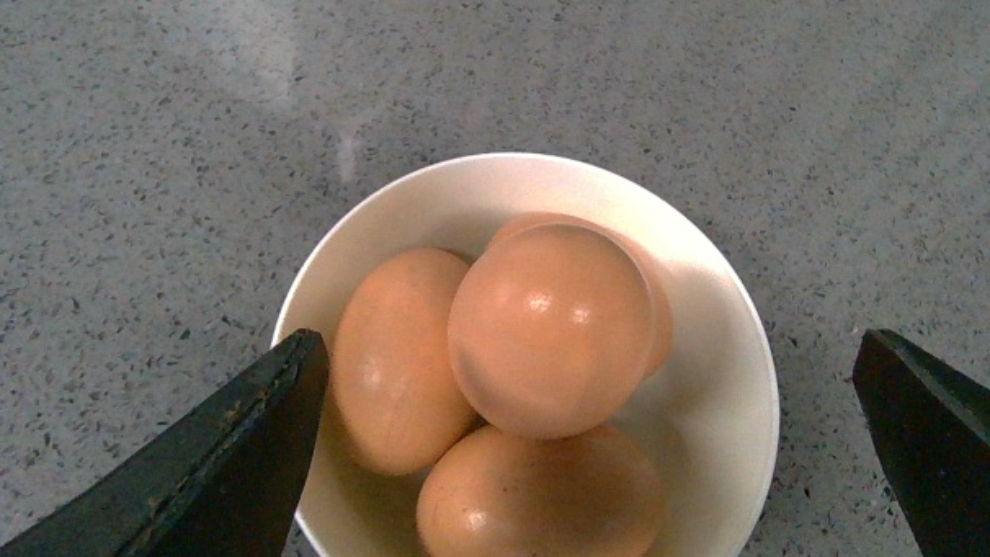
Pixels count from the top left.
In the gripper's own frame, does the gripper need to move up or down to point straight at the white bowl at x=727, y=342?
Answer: down
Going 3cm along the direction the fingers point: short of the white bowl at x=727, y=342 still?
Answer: yep
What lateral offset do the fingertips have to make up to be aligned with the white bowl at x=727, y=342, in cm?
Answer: 4.4cm to the right
